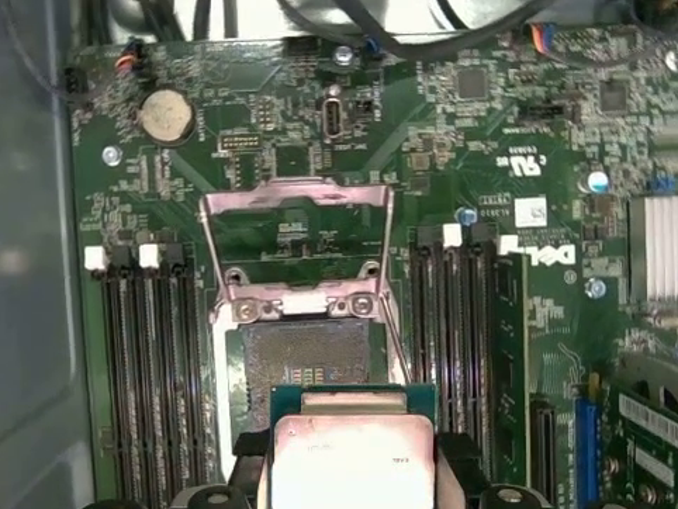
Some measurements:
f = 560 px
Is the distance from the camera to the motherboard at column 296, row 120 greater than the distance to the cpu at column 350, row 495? Yes.
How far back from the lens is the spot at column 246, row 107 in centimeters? The camera is separated from the spot at column 246, row 107 by 22.2 cm.
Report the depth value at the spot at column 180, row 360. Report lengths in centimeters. The distance from the camera to the spot at column 180, row 360 is 22.7 cm.
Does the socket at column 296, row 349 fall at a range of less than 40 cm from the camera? Yes.
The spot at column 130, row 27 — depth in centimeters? From the viewpoint of this photo, the spot at column 130, row 27 is 23.2 cm away.
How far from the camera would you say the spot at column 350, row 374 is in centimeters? The depth of the spot at column 350, row 374 is 23.0 cm.
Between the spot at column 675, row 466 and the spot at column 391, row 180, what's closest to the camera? The spot at column 675, row 466 and the spot at column 391, row 180 differ in depth, and the closer of them is the spot at column 675, row 466.
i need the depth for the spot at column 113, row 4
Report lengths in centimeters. The distance between the camera and the spot at column 113, row 4 comes out to 23.1 cm.
